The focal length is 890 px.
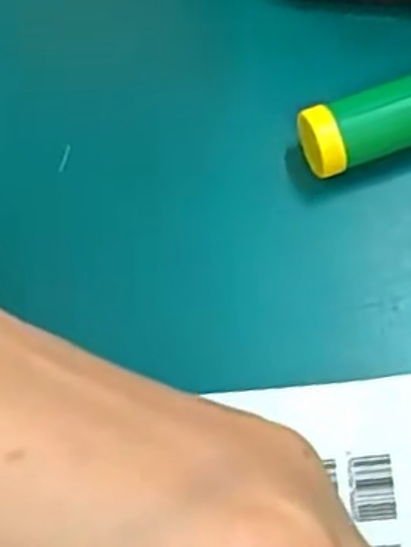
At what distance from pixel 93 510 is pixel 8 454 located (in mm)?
14

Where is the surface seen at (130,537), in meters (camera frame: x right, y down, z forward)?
(-0.010, 0.034, 0.120)

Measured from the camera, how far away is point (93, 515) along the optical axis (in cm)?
12.1

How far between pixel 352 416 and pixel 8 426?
11.0cm

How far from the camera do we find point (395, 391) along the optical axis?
21.6cm

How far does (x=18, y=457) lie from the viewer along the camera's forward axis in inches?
4.94

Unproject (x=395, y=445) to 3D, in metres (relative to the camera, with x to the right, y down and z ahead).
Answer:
(0.045, 0.040, 0.212)

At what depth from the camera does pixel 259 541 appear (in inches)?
4.81

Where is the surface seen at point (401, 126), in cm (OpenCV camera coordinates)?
(5.4, -4.1, 24.3)

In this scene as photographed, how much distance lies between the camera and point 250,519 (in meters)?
0.124

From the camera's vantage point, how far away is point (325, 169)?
242 mm

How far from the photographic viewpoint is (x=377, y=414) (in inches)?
8.49

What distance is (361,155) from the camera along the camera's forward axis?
9.63 inches

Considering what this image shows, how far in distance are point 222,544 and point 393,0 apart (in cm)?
19.5

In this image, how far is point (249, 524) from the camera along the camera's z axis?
123 mm
